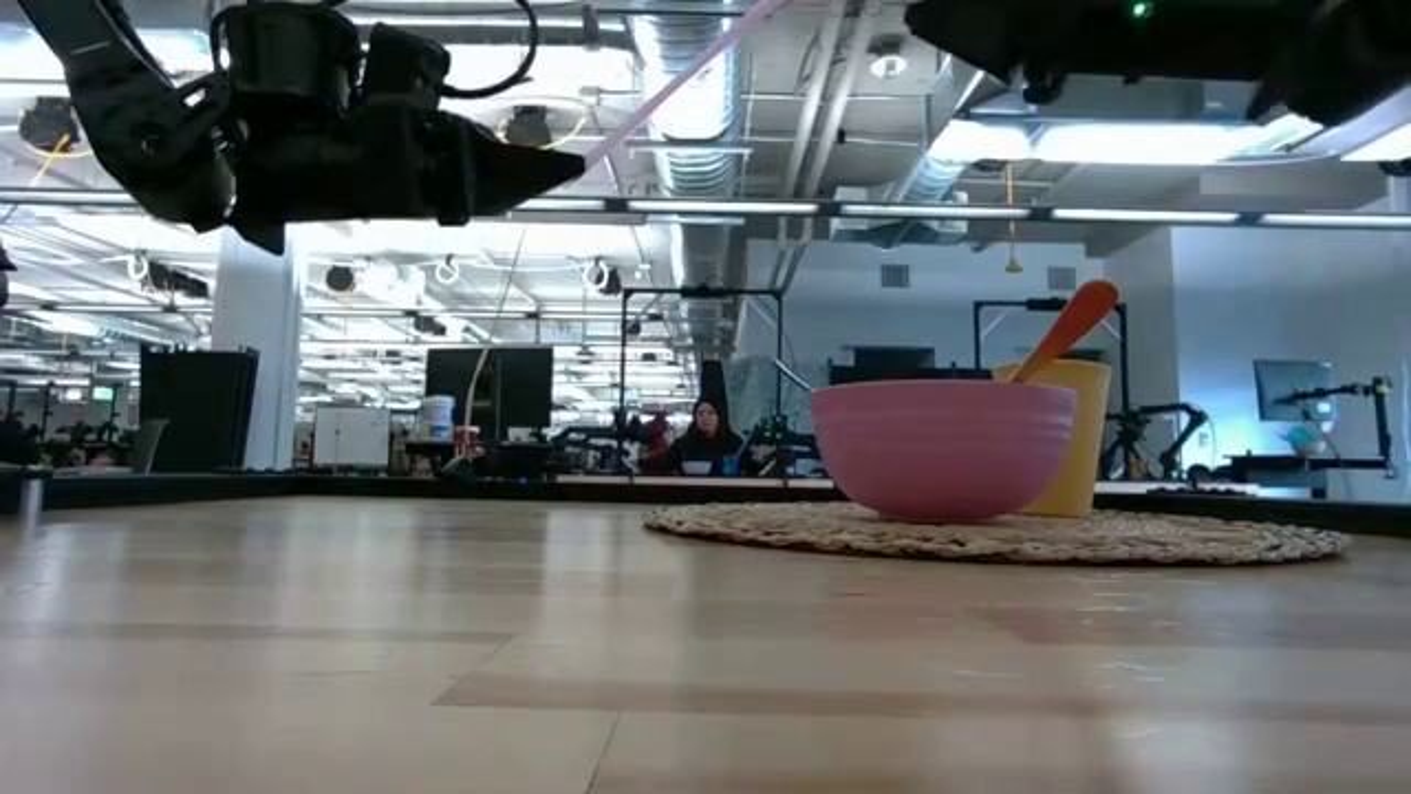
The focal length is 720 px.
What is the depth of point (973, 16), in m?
0.440
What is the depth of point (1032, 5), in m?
0.364
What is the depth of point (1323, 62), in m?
0.389
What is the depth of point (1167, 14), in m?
0.392
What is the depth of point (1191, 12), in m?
0.387
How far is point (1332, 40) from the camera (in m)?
0.381
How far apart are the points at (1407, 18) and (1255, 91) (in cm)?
6.3
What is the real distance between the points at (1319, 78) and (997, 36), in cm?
17.3
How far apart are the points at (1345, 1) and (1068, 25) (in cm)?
13.3
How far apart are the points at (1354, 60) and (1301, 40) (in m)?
0.030
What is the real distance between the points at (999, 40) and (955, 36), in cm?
3.7
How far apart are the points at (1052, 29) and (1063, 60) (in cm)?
4.8
